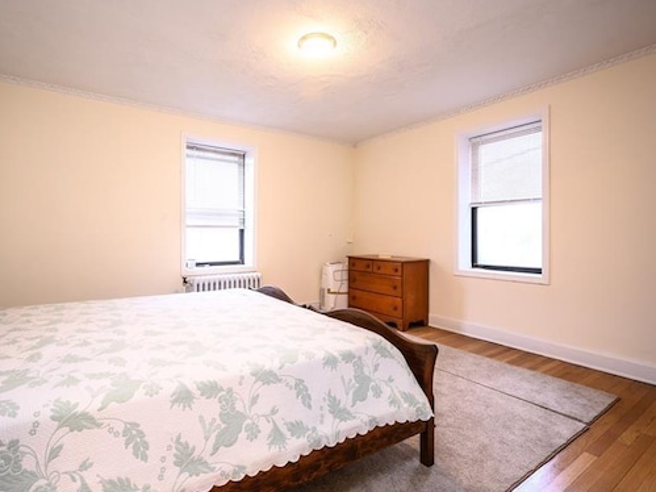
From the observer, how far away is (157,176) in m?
3.50

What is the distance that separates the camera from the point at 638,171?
2.86 meters

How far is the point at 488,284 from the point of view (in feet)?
12.5

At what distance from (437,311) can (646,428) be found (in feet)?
7.03

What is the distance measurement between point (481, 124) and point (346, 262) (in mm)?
2395

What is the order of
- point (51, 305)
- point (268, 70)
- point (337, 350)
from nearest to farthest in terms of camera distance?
point (337, 350)
point (51, 305)
point (268, 70)

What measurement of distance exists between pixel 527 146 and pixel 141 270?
4091 millimetres

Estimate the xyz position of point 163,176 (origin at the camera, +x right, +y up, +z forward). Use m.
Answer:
(-1.77, 0.75, 3.55)

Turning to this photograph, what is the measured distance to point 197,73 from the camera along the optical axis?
2.78m

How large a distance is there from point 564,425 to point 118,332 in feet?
8.40

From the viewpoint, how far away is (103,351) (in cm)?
143

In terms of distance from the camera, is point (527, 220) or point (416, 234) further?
point (416, 234)

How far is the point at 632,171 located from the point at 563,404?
184 centimetres

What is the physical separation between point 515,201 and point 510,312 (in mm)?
1101

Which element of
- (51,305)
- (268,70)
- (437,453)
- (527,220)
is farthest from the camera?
(527,220)

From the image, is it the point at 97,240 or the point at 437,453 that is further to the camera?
the point at 97,240

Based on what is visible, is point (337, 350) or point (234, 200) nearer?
point (337, 350)

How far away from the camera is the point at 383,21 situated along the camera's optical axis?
7.24ft

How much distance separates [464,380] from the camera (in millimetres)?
2774

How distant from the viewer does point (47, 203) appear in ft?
9.62

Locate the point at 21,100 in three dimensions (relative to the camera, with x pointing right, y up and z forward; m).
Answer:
(-2.70, 1.28, 2.77)

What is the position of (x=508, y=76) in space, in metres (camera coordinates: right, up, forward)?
(1.53, 1.47, 3.12)

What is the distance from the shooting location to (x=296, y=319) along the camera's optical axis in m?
2.07
